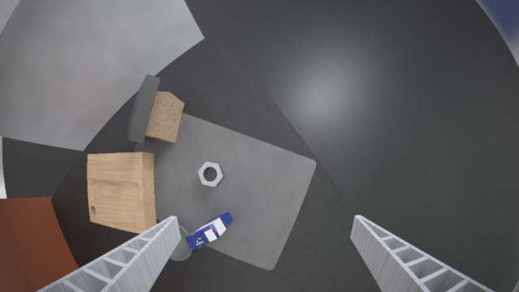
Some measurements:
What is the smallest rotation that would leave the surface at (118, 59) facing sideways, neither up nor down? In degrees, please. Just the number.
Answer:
0
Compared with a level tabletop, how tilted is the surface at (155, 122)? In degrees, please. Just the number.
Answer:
0
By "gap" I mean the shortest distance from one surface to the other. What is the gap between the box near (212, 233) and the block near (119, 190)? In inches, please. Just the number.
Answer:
4
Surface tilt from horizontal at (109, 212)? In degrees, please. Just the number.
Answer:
0
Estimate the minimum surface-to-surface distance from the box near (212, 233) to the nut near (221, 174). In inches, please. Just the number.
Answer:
2
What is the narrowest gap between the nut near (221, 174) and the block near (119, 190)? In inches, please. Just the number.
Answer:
4
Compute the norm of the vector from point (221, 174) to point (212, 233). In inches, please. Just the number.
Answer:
4
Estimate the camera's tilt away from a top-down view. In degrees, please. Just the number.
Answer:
8
